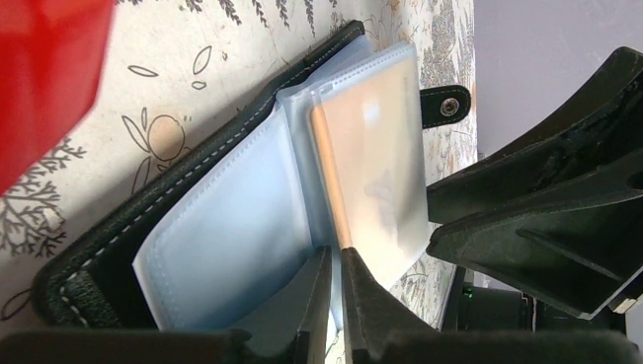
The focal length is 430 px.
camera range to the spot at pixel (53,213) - 0.071 meters.
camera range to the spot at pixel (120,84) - 0.082 meters.
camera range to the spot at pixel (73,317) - 0.071 meters.
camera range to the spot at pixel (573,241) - 0.168 meters.
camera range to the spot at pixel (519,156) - 0.183 meters.
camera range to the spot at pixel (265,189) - 0.116 meters.
